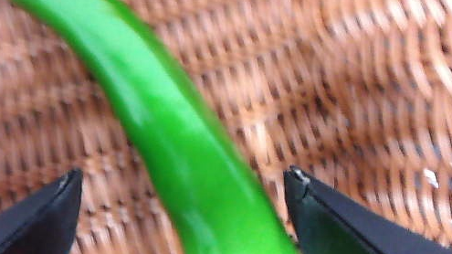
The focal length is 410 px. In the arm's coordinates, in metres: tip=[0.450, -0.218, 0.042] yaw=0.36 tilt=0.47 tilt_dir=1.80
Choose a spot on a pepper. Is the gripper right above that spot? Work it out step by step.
Pepper: at (161, 107)
Going straight down, the gripper lands at: (184, 181)
Offset right in the image ~ -0.008 m
Offset up in the image ~ 0.022 m
Image right, in the arm's axes = (cos(yaw), sin(yaw)) = (cos(0.36), sin(0.36)) = (0.936, 0.352)
Image up, in the arm's axes = (-sin(yaw), cos(yaw)) = (-0.352, 0.936)
Move = offset right * image right + offset up * image up = -0.008 * (0.936, 0.352) + 0.022 * (-0.352, 0.936) = (-0.015, 0.018) m
Target = tip + move = (0.450, -0.218) + (-0.015, 0.018) = (0.435, -0.200) m
Length of the move = sqrt((-0.015)**2 + 0.018**2) = 0.023 m
Lined up (within 0.02 m)? 0.023 >= 0.02, so no
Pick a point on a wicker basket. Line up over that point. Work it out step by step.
Wicker basket: at (361, 60)
Going straight down, the gripper lands at: (184, 181)
Offset right in the image ~ 0.055 m
Offset up in the image ~ 0.037 m
Image right, in the arm's axes = (cos(yaw), sin(yaw)) = (cos(0.36), sin(0.36)) = (0.936, 0.352)
Image up, in the arm's axes = (-sin(yaw), cos(yaw)) = (-0.352, 0.936)
Move = offset right * image right + offset up * image up = 0.055 * (0.936, 0.352) + 0.037 * (-0.352, 0.936) = (0.038, 0.054) m
Target = tip + move = (0.450, -0.218) + (0.038, 0.054) = (0.488, -0.164) m
Length of the move = sqrt(0.038**2 + 0.054**2) = 0.066 m
Lined up already (within 0.02 m)? 0.066 >= 0.02, so no
